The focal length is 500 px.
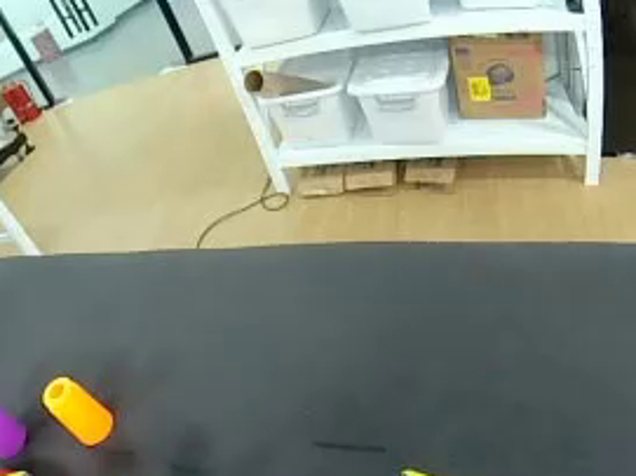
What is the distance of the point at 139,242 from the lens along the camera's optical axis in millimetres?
1869

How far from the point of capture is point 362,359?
0.331m

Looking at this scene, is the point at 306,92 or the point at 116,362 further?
the point at 306,92

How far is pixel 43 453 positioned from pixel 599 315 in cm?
43.6

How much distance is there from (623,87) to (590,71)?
24.5 centimetres

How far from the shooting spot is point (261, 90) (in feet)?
5.123

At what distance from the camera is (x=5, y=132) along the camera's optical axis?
3.359 metres

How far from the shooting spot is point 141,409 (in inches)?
13.48

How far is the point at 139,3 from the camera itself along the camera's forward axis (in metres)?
3.188

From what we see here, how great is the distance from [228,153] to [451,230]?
1143mm

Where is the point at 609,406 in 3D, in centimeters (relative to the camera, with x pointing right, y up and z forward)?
(18.3, -9.3, 25.5)

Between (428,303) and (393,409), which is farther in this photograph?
(428,303)

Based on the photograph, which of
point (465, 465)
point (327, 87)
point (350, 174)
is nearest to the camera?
point (465, 465)

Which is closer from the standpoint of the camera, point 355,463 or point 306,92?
point 355,463

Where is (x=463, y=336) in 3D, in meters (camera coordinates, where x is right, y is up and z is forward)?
(0.100, -0.064, 0.323)

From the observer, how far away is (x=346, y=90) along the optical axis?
153.3 centimetres

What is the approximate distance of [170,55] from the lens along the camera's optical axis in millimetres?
3471

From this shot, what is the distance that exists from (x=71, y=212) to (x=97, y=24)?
191.7 cm

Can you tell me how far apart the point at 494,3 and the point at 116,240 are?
65.26 inches

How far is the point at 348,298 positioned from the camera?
376mm

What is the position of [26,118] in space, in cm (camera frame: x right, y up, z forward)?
(-249.2, 114.9, 376.3)

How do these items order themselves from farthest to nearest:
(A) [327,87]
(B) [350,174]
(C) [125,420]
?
(B) [350,174]
(A) [327,87]
(C) [125,420]

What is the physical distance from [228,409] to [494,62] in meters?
1.383
